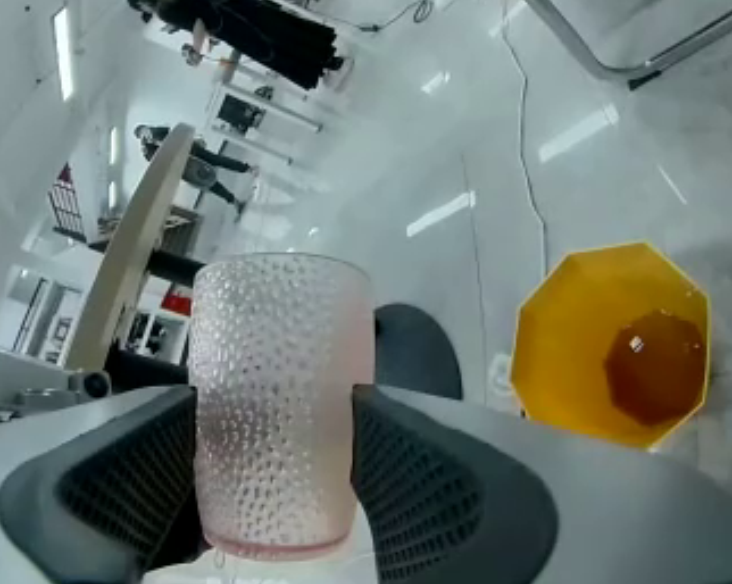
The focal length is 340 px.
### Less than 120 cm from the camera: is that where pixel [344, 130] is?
No

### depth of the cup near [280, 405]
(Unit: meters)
The cup near [280, 405] sits about 0.103 m away.

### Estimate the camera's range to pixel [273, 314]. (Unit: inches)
Pixel [273, 314] sits about 3.9 in away.

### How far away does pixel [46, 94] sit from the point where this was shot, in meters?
Roughly 2.424 m.

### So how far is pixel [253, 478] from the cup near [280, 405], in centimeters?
Close to 2.7 cm.

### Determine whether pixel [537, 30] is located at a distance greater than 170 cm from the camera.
No

